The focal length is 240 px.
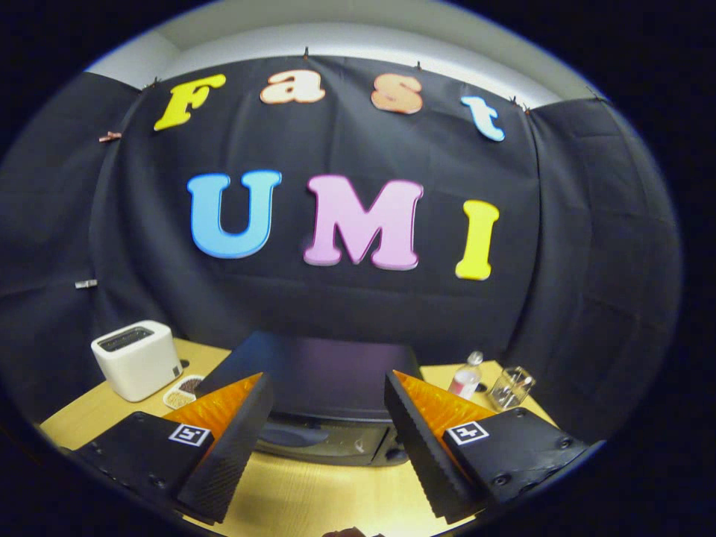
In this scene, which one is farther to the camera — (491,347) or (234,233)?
(491,347)

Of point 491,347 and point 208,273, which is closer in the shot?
point 208,273

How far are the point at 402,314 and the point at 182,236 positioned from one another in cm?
85.0

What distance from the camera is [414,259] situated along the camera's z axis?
81.9 cm

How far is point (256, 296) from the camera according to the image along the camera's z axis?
0.759 meters

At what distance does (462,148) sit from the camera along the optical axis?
800mm

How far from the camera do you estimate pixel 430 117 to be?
0.770 meters

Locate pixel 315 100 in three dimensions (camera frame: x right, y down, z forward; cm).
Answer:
(-13.3, -73.6, 70.4)

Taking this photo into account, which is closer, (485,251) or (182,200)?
(182,200)

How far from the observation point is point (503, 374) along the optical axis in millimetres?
490

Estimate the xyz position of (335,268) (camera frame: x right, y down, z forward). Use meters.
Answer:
(-0.073, -0.002, 0.785)

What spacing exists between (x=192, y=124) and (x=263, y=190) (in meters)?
0.514

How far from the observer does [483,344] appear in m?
0.913

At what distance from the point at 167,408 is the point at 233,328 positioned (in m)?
0.457

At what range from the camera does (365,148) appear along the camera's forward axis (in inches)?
29.64

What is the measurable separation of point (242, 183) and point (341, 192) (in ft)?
1.113

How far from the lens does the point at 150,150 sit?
61.6 cm
